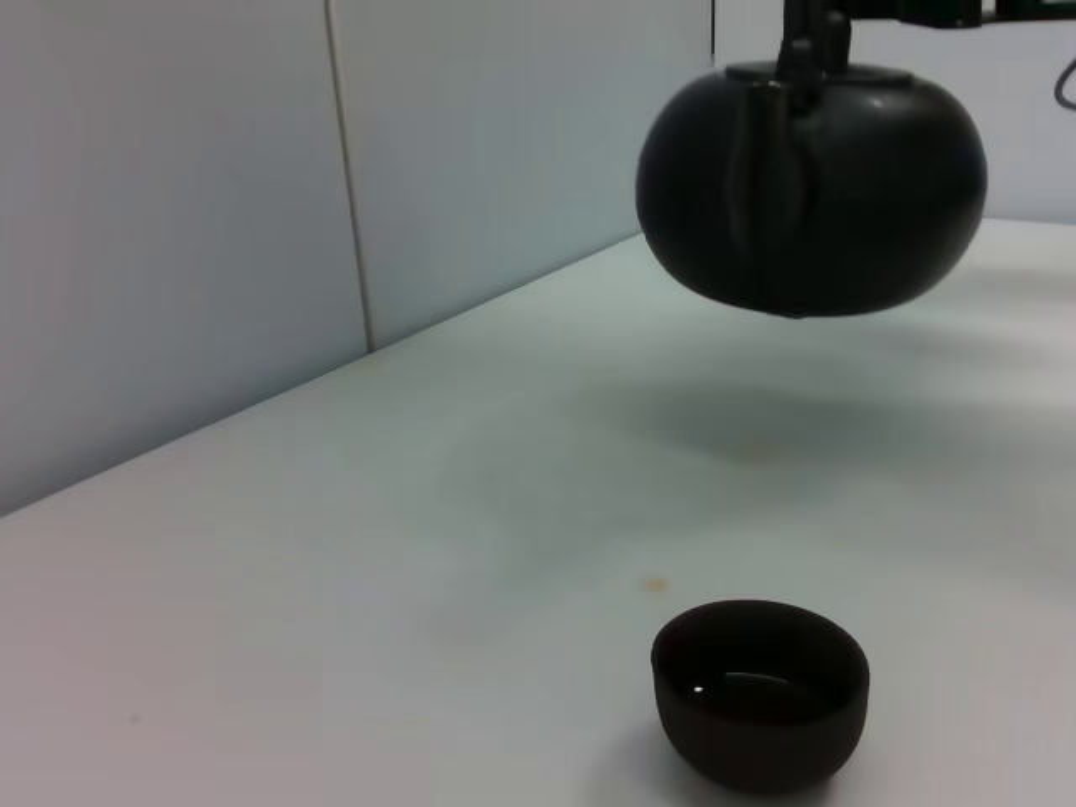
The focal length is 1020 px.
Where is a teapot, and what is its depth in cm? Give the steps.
Pixel: (812, 185)
Edge pixels: (641, 158), (986, 158)
Apparent span = 986 - 641 = 345 px
Actual span ~ 11.2 cm
Distance = focal length * actual span / apparent span = 1020 * 11.2 / 345 = 33.1 cm
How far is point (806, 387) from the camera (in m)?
0.470
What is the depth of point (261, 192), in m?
0.476
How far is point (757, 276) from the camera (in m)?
0.340
